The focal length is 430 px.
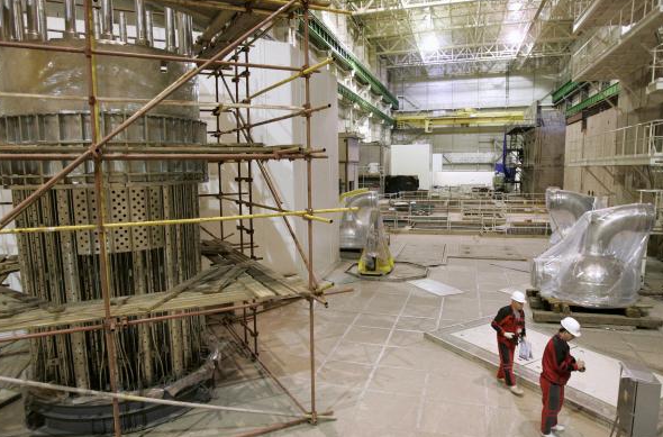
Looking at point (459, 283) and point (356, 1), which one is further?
point (356, 1)

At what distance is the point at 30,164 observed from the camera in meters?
4.99

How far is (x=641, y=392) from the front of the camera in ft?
13.3

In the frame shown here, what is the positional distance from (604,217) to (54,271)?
9.11m

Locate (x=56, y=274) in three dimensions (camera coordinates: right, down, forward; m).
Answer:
(-3.29, 0.67, 5.13)

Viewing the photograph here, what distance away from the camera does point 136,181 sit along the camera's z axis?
5.16 m

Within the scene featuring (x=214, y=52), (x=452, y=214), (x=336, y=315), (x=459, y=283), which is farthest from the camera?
(x=452, y=214)

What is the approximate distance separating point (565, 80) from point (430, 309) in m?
30.0

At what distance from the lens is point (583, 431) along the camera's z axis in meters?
4.95

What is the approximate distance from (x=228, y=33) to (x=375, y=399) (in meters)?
5.47

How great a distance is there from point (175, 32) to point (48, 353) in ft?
14.6

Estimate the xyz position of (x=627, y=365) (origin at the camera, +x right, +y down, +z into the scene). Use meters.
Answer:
(3.01, 1.50, 4.35)

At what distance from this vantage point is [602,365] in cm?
638

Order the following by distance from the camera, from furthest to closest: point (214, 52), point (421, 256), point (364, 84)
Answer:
1. point (364, 84)
2. point (421, 256)
3. point (214, 52)

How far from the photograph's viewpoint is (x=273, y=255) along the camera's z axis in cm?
1023

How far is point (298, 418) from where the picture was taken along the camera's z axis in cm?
535

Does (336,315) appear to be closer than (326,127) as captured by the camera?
Yes

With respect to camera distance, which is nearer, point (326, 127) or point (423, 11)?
point (326, 127)

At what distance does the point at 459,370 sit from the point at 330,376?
195 centimetres

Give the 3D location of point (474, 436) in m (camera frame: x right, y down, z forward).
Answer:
(1.64, 2.50, 4.91)

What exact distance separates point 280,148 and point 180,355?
10.1 feet

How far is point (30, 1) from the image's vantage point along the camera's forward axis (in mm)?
4888

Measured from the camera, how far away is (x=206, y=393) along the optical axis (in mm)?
5721
